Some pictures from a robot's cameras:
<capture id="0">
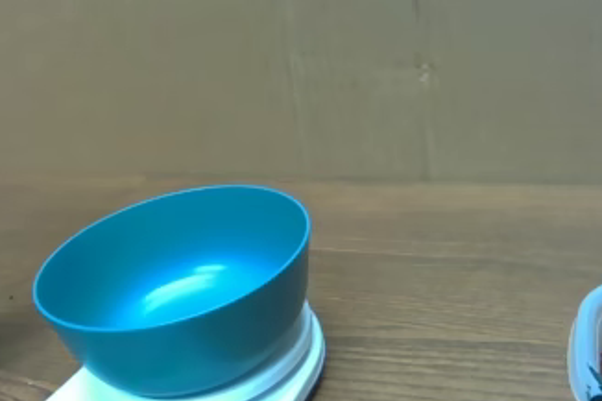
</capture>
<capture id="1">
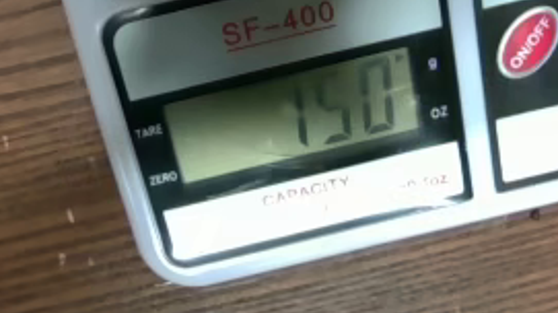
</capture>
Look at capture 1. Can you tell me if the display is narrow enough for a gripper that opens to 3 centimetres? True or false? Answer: True
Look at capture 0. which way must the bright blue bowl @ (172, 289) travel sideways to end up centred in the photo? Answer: Right
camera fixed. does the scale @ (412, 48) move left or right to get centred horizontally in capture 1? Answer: Left
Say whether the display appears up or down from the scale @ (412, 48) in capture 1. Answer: Down
